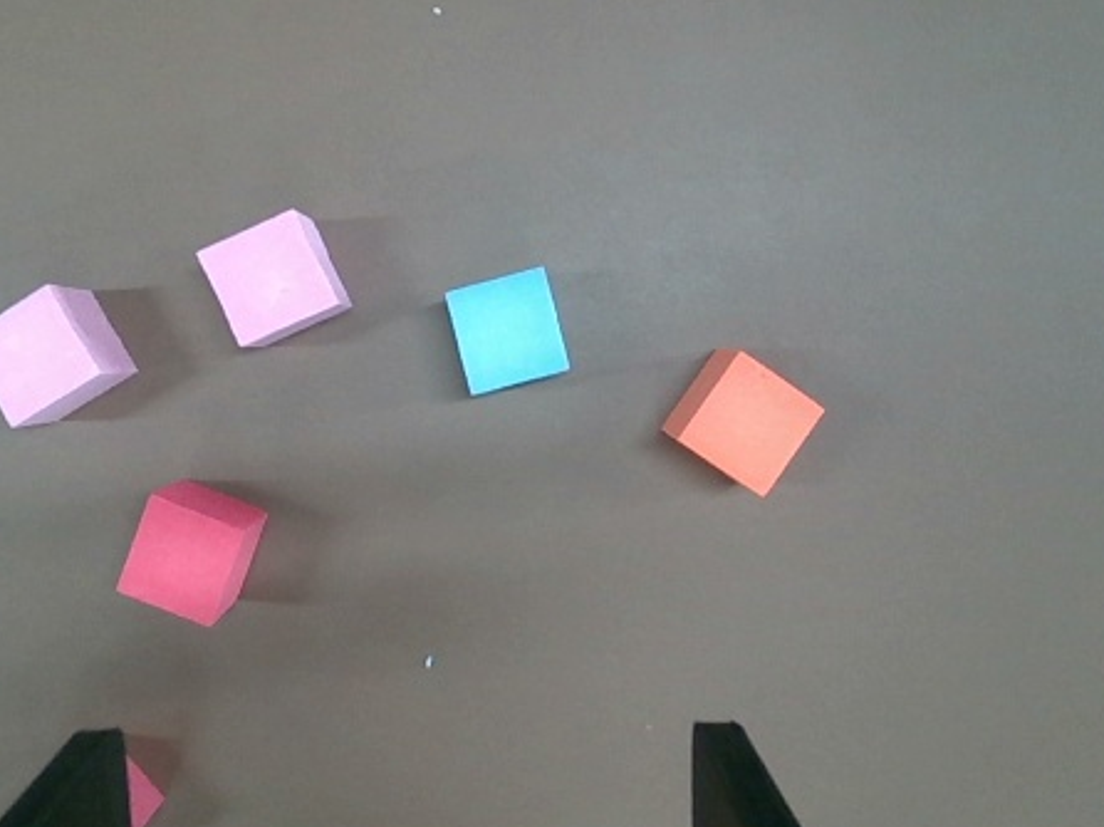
Query: Poking the pink cube at (196, 543) so it drifts away from the blue block at (503, 315): left or right side, as the camera sees it?
Result: Right
Query: The pink block at (273, 276) would fall on which page of a book spread, left or right, if the image is printed as-is?
Result: Left
Query: Starting your eye at the pink block at (273, 276) in the image and moving it to the orange cube at (741, 414), does your gaze move right or left?
Result: Right
Query: Picture a shutter sliding up over the image from the bottom. Which gets covered first: the pink cube at (196, 543) or the orange cube at (741, 414)?
Result: The pink cube
Query: To shrink the gap between the blue block at (503, 315) and the pink cube at (196, 543), which way in the picture should the blue block at (503, 315) be slid, right or left?
Result: Left
